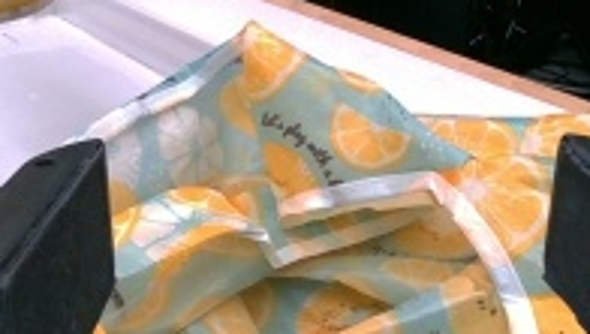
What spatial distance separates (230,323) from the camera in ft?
0.80

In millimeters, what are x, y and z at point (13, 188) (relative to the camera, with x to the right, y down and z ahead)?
(-37, 3, 84)

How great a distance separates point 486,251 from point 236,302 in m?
0.10

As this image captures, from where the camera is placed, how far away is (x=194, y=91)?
27.6cm

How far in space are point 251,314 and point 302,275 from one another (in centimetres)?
3.0

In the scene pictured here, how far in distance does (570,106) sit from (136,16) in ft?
1.07

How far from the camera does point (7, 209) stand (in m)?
0.08

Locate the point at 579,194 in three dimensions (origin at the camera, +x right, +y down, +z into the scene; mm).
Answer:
(40, 4, 95)

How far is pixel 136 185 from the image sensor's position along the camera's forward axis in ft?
0.82

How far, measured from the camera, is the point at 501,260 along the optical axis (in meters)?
0.20

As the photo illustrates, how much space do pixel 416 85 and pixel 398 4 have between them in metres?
1.30

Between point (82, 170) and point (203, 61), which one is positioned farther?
point (203, 61)

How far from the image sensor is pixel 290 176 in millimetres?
266

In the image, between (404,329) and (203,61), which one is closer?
(404,329)

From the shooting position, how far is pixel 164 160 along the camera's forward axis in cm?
26.2

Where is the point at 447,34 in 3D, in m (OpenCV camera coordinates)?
(0.395, -0.346, 1.700)

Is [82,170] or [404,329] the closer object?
[82,170]

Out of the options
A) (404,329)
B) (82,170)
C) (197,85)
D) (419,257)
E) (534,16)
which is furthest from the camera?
(534,16)

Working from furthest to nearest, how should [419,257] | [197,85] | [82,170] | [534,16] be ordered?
[534,16] > [197,85] > [419,257] > [82,170]

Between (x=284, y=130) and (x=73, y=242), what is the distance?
7.17 inches

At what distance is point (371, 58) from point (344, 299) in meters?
0.28

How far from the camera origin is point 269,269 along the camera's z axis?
25.9 cm

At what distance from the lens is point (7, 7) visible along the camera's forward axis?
265 millimetres
